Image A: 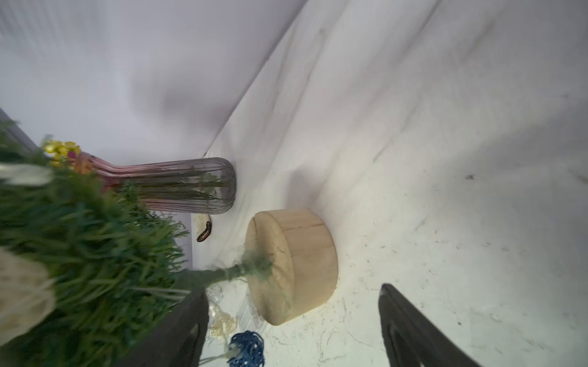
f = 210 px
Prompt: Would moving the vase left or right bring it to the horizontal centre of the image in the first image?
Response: right

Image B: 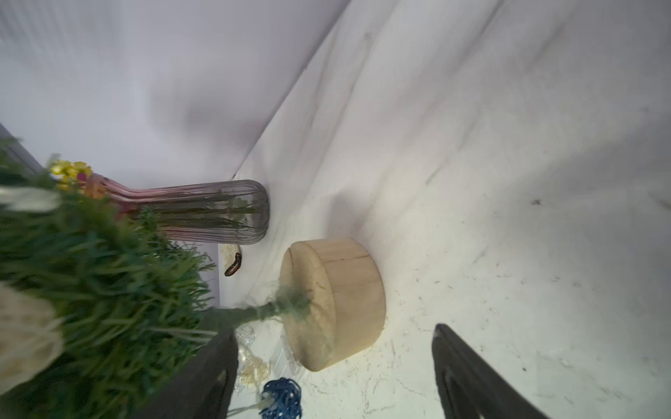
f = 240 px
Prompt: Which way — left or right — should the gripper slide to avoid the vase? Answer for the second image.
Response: right

